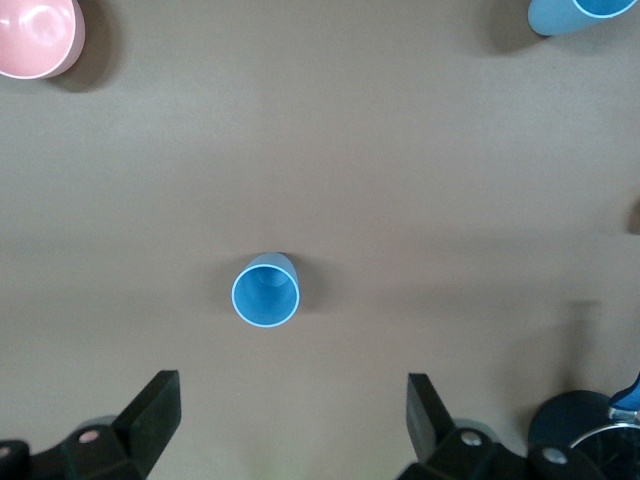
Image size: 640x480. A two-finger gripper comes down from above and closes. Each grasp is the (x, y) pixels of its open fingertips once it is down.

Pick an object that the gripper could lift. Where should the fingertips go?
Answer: [[233, 276], [301, 304]]

